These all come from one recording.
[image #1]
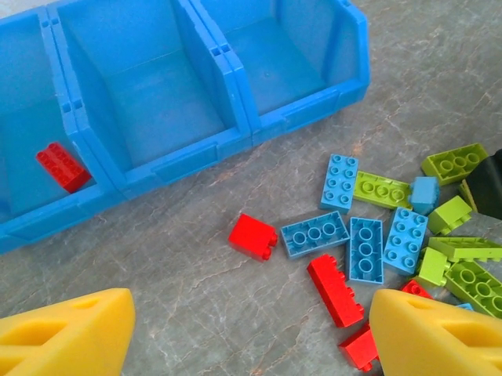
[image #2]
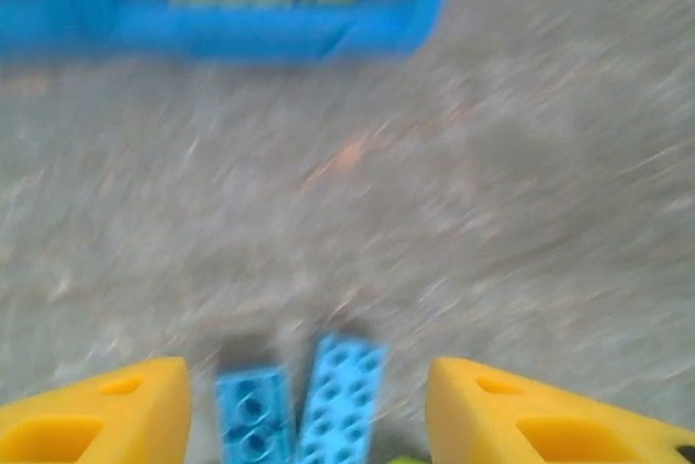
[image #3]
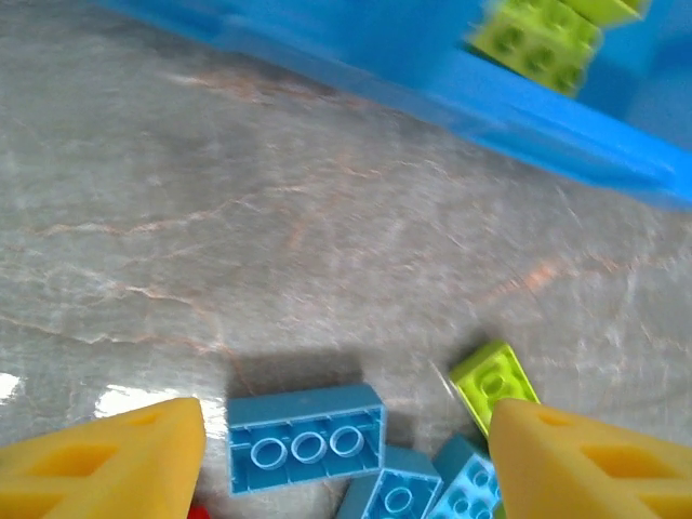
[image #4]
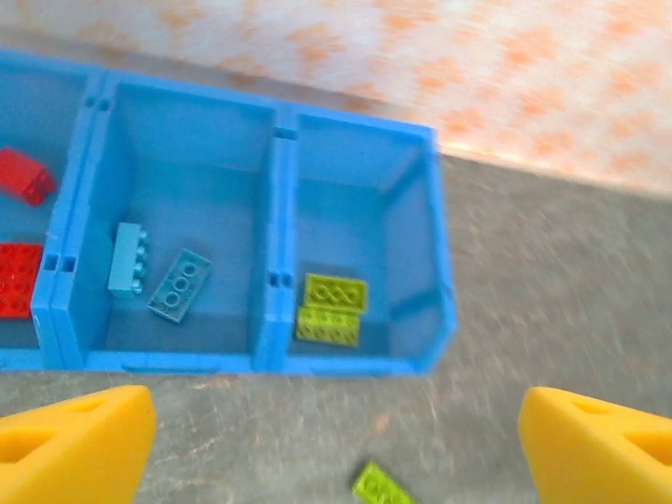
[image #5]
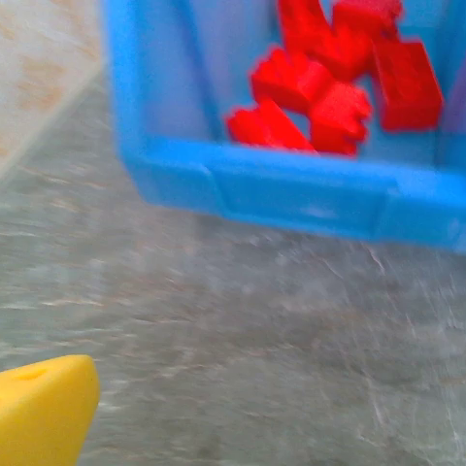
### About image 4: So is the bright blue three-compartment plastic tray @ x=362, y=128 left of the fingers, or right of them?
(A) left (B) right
(B) right

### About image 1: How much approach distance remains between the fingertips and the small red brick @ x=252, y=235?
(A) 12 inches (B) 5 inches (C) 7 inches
(C) 7 inches

